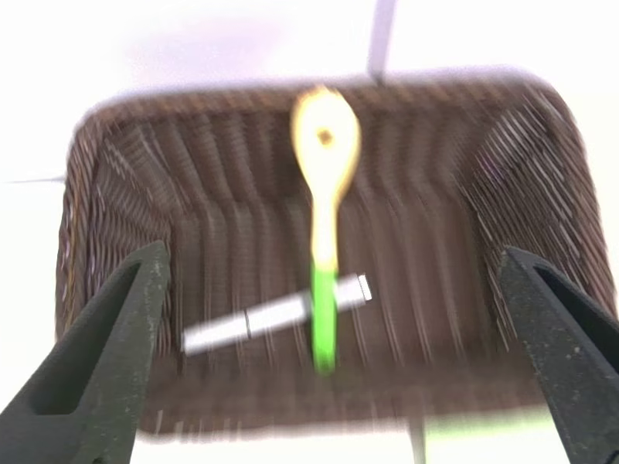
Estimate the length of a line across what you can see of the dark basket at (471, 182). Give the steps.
Physical size ≈ 30.3 cm
Edges: (57, 273), (602, 234)
Apparent size = √((602 − 57)² + (273 − 234)²) = 546 px
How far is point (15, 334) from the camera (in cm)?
37.9
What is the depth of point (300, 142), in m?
0.294
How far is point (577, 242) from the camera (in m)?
0.279
